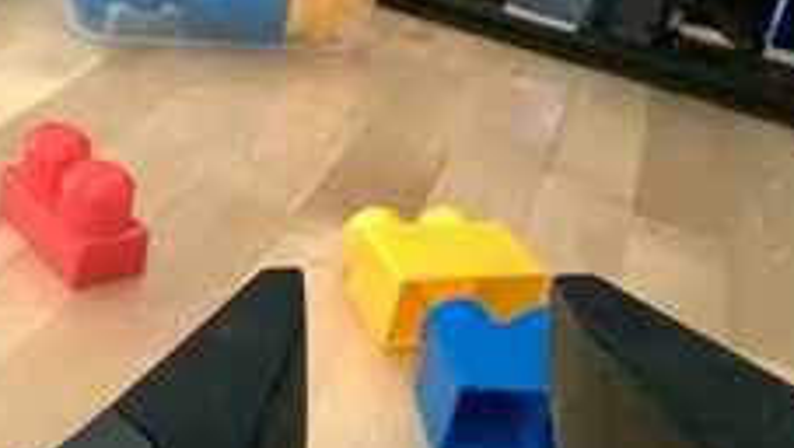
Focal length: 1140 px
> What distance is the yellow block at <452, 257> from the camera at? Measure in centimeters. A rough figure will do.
42cm, roughly.
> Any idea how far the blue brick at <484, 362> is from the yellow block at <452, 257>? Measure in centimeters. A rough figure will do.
They're about 6cm apart.
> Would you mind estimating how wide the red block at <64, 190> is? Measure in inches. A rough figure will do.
I'd estimate 2in.
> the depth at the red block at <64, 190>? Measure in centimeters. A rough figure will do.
42cm or so.
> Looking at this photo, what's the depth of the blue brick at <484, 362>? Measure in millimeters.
Around 367mm.
